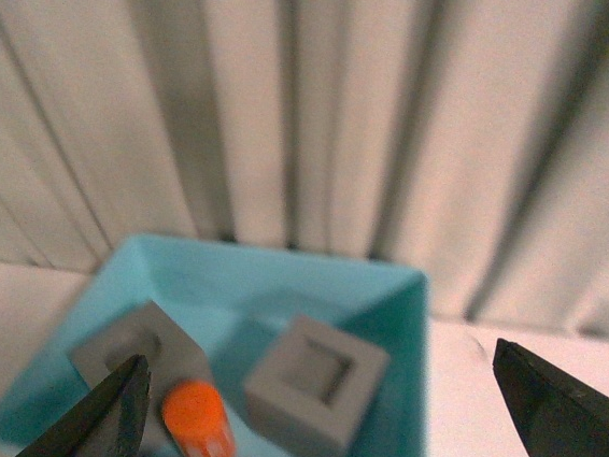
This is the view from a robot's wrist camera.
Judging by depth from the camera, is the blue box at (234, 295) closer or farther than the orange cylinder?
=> farther
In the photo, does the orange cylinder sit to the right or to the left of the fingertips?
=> left
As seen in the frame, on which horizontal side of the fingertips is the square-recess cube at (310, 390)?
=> right
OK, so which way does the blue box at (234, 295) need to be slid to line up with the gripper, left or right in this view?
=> right
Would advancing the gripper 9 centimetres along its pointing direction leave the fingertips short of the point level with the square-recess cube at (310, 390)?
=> Yes.
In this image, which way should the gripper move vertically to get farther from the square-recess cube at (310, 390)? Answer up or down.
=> up
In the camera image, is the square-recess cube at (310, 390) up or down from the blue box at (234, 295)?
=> down
